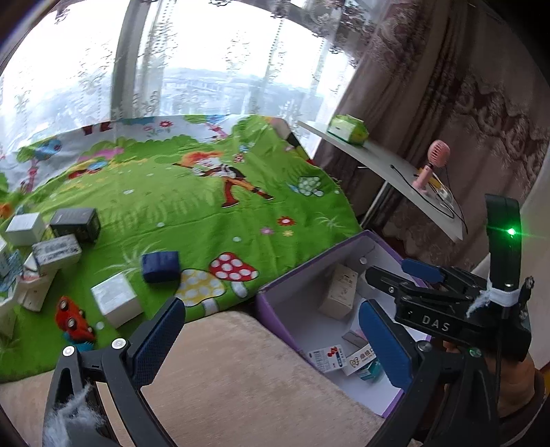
front-most of the dark blue box seen at (160,266), the beige cushion seen at (241,378) = The beige cushion
distance from camera to the surface at (364,260) = 45.3 cm
the green mat seen at (206,213) camera range = 33.8 cm
the green mat seen at (206,213) ↔ the white cube seen at (115,299) distance = 20.8 cm
the beige cushion seen at (241,378) to the dark blue box seen at (160,266) dist = 15.6 cm
